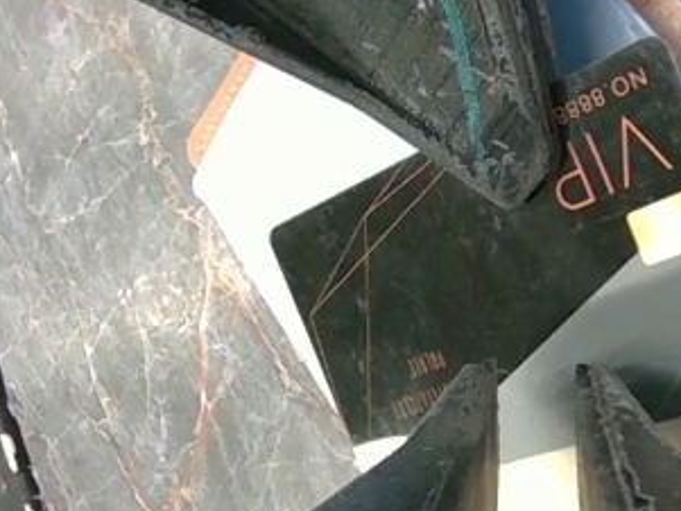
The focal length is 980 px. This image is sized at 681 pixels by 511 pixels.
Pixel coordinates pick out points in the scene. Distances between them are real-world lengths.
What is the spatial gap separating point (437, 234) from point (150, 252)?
0.100m

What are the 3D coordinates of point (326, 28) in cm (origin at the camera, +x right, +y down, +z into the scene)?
(-0.1, -3.3, 14.8)

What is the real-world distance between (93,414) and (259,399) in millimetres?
62

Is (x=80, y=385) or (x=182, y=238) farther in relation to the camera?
(x=80, y=385)

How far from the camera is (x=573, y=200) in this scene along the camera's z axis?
14.7 cm

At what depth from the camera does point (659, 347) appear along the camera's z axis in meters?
0.141

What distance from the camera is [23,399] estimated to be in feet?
0.944

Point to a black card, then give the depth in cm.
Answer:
(430, 272), 16.5 cm

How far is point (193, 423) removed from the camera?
0.240 meters

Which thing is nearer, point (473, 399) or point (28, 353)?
point (473, 399)

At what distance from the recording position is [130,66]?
0.242 m

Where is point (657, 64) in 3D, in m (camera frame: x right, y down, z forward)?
(0.046, -0.028, 0.138)

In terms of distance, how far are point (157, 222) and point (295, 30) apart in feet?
0.331

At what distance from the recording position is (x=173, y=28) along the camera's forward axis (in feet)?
0.758

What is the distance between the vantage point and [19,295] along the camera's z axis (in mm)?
284

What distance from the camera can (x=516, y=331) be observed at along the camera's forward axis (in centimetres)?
15.5

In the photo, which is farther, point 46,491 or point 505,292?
point 46,491

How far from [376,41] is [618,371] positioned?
0.061m
